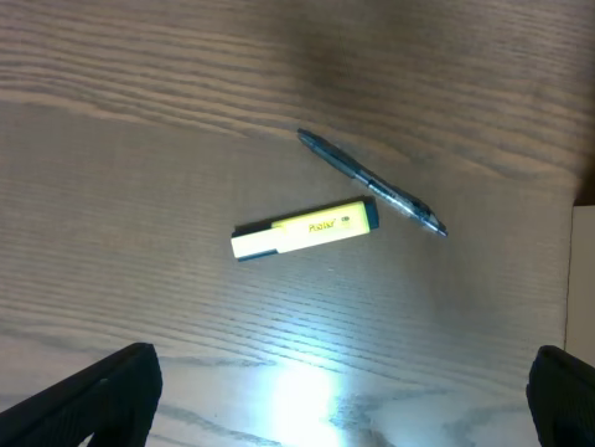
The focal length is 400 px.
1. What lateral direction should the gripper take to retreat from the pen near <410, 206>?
left
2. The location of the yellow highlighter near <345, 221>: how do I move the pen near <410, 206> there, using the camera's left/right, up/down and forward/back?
0.053 m to the left, 0.012 m down, 0.006 m back
